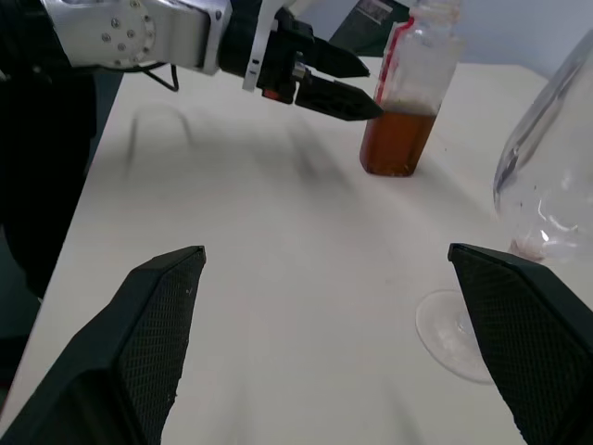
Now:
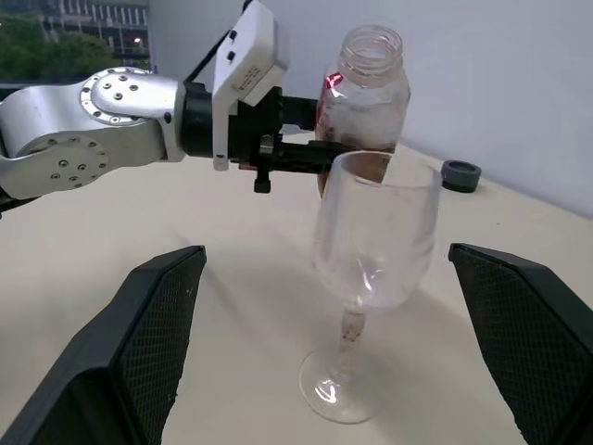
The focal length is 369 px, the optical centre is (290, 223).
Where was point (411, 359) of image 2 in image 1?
hidden
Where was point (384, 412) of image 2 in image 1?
hidden
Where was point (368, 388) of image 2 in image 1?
hidden
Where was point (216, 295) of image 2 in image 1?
[341, 202]
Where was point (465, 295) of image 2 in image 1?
on the gripper
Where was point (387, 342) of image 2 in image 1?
hidden
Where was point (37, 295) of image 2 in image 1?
[170, 160]
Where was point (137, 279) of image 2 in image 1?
on the gripper
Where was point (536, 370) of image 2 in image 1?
on the gripper
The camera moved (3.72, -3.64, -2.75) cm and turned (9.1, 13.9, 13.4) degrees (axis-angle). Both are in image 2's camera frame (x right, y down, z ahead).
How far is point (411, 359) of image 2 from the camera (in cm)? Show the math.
Match in image 1: hidden, so can't triangulate
Depth ≈ 29.6 cm
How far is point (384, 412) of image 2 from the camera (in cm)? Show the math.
Match in image 1: hidden, so can't triangulate
Depth ≈ 25.6 cm
